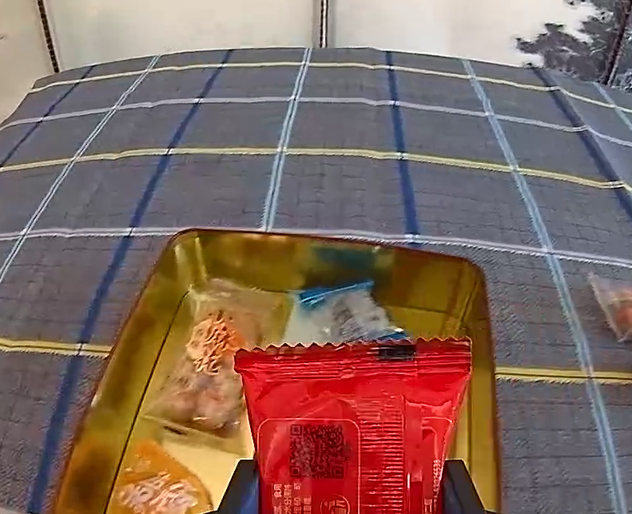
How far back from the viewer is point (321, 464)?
0.11 metres

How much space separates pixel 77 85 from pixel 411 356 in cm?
64.7

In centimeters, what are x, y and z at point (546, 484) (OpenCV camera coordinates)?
(11.8, 11.3, 21.2)

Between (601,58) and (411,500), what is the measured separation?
2.872ft

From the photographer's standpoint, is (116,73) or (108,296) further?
(116,73)

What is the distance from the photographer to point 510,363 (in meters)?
0.27

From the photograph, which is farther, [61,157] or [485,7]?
[485,7]

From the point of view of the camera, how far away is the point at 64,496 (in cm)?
16.8

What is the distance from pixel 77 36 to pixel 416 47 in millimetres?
592

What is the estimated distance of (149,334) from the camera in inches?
9.80

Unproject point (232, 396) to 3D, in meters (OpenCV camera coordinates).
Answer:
(-0.042, 0.068, 0.235)

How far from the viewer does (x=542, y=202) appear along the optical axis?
0.38m

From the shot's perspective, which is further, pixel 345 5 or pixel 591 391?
pixel 345 5

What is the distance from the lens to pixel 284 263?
282mm

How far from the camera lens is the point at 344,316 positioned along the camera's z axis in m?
0.24

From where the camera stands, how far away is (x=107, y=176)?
415mm

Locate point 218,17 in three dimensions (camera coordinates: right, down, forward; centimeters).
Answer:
(-16.5, -40.4, 74.4)

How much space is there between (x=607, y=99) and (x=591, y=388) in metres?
0.51

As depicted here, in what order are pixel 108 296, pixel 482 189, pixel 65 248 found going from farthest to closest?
pixel 482 189, pixel 65 248, pixel 108 296

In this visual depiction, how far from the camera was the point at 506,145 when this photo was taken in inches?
17.73

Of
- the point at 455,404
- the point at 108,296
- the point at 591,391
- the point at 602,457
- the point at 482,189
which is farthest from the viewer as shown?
the point at 482,189

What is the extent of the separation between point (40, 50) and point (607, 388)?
100.0 centimetres

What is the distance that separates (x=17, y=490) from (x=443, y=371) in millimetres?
234
